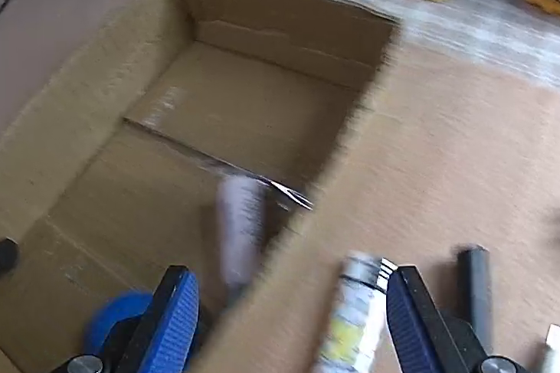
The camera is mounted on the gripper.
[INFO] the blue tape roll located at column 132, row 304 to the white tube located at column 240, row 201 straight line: 0.072 m
